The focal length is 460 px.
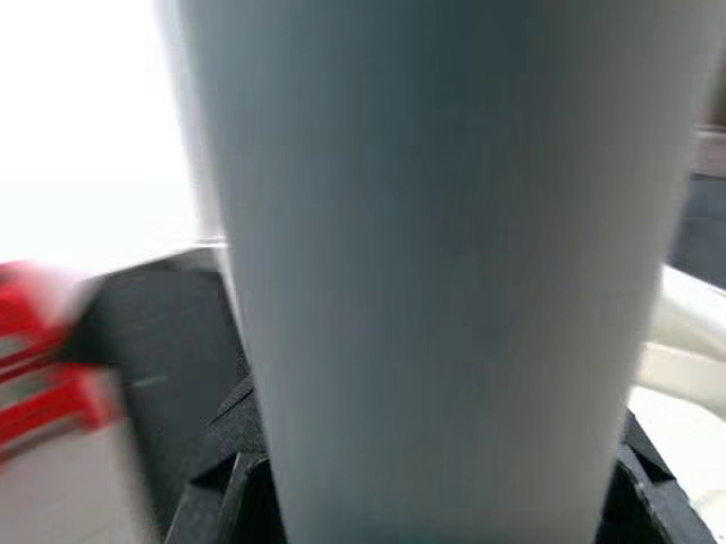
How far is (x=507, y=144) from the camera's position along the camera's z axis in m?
0.04

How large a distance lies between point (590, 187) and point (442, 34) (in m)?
0.02

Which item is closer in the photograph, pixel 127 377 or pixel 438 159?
pixel 438 159

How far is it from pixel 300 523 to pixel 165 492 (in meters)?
0.21

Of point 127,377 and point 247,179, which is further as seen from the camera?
point 127,377

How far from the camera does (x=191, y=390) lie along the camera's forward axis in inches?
11.89

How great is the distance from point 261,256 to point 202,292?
398 mm

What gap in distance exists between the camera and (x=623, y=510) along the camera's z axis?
0.209 feet

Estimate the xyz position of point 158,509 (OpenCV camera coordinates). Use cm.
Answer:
(-10.5, 12.3, 22.9)

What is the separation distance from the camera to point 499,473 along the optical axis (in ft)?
0.18

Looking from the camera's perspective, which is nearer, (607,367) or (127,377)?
(607,367)

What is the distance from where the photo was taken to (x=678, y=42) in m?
0.04

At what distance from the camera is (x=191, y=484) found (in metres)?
0.06

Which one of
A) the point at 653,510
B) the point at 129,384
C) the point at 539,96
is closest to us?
the point at 539,96

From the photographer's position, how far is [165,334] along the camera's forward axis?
36.1 cm

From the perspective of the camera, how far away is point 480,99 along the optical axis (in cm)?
3.7

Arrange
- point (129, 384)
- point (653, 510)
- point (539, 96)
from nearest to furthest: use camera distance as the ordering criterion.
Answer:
point (539, 96)
point (653, 510)
point (129, 384)

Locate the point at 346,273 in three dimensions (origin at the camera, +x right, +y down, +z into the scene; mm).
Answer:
(-2, 1, 45)

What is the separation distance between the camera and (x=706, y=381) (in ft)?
0.89

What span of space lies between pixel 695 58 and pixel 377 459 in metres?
0.05

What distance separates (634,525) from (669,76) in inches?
2.27

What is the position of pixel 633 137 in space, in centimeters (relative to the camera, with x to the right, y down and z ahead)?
(2.3, -1.1, 4.0)
